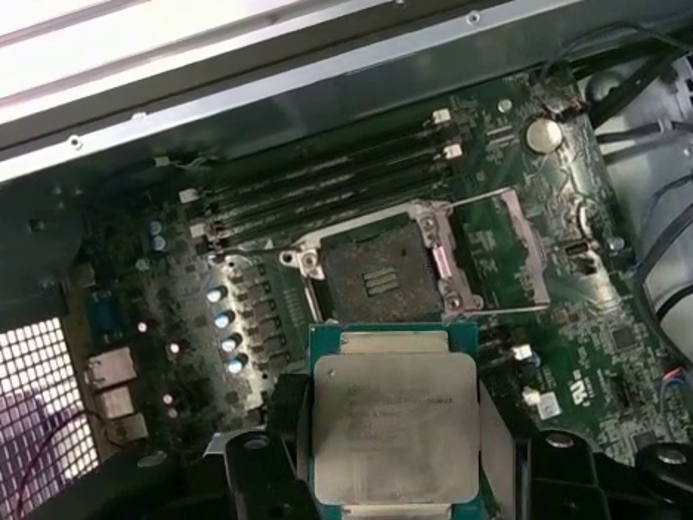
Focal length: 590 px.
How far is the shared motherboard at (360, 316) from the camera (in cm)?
32.1
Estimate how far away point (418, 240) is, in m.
0.332
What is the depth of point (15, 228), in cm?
24.0
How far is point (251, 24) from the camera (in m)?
0.371
